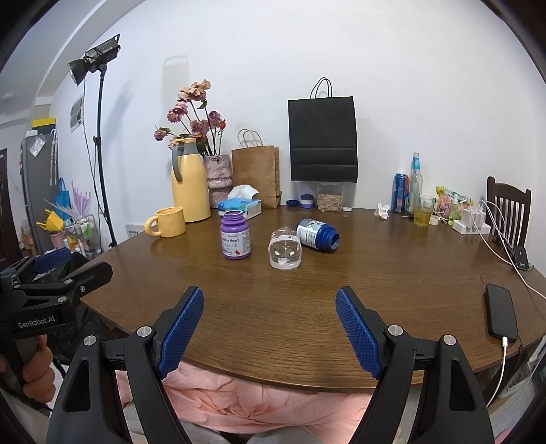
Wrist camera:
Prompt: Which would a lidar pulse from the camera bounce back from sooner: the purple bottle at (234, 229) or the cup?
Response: The purple bottle.

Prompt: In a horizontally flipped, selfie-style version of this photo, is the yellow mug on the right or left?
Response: Right.

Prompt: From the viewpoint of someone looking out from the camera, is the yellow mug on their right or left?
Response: Left.

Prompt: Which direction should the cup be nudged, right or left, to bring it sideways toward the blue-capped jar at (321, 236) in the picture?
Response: Left.

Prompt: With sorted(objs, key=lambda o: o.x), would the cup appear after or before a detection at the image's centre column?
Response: After.

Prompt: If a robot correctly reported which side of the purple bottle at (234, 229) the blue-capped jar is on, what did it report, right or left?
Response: Right.

